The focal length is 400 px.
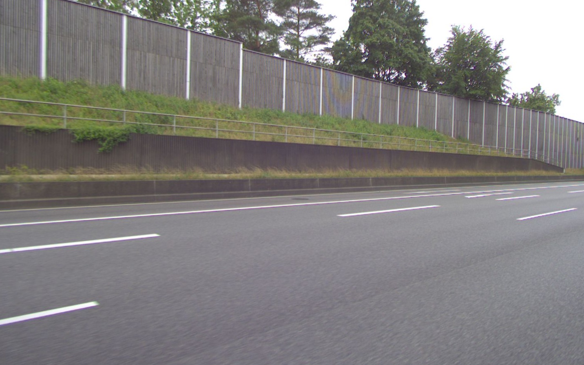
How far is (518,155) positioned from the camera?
46.7 m

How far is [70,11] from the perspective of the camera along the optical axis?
220 cm

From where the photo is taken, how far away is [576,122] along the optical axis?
6550 cm

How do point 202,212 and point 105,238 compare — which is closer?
point 105,238

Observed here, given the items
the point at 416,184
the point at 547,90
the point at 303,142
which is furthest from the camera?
the point at 547,90

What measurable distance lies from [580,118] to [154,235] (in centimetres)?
7721

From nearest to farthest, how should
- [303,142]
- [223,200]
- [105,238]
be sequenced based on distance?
[105,238], [223,200], [303,142]

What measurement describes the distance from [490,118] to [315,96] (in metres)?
27.5

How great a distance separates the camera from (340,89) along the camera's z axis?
3461cm

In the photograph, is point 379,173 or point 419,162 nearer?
point 379,173

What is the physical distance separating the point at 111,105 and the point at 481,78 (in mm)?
41523

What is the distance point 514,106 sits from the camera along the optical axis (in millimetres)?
51993

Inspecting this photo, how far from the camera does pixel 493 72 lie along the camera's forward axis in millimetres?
46532

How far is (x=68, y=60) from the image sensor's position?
8.65ft

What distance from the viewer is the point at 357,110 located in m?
36.2

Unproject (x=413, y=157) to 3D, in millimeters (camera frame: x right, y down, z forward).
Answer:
(9763, -1983, 32618)

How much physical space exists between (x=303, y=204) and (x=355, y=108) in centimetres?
2161

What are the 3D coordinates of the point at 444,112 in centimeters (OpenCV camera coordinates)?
(1688, -750, 4493)

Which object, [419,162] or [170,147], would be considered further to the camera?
[419,162]

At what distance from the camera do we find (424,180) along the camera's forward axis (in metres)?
31.5

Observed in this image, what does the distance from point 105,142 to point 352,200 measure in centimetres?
1108

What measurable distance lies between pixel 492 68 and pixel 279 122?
31.4m

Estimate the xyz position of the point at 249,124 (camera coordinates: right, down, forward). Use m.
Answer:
(-2.62, -3.40, 24.67)
